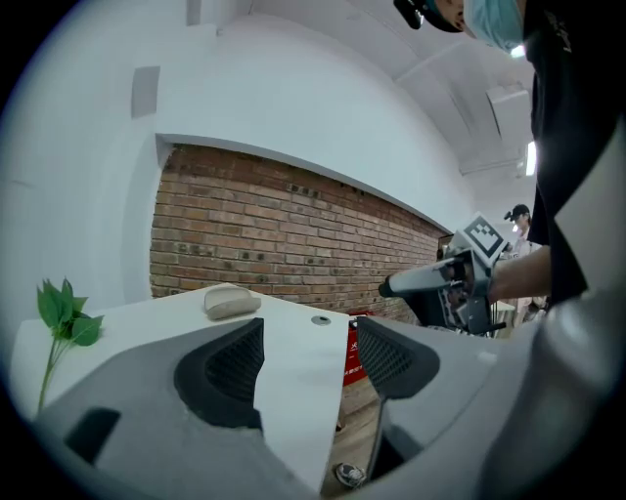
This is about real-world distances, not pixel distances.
The estimated distance from the spot at pixel 364,306 to the spot at pixel 344,210 is seventy-six centimetres.
Measured from the camera, the farther of the spot at pixel 245,235 and the spot at pixel 323,204 is the spot at pixel 323,204.
The camera is separated from the spot at pixel 344,210 by ninety-eight centimetres.
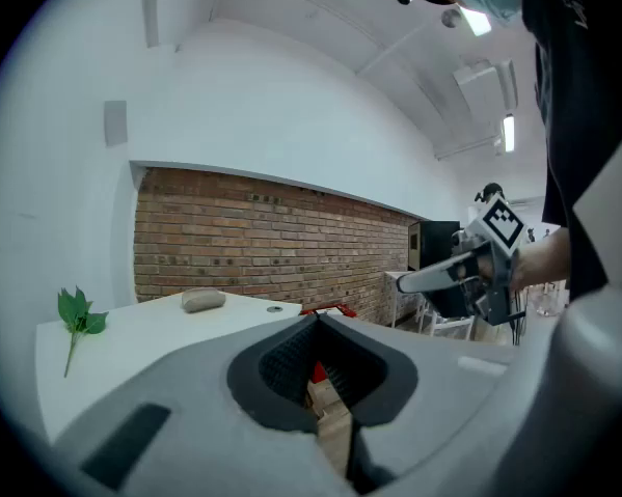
The estimated distance from the spot at pixel 418,153 to the spot at pixel 264,260 is two hundred sixty-one centimetres.
Measured from the camera, the farther of the spot at pixel 403,301 and the spot at pixel 190,220 is the spot at pixel 403,301.
The camera is separated from the spot at pixel 371,225 by one hundred forty-eight centimetres.
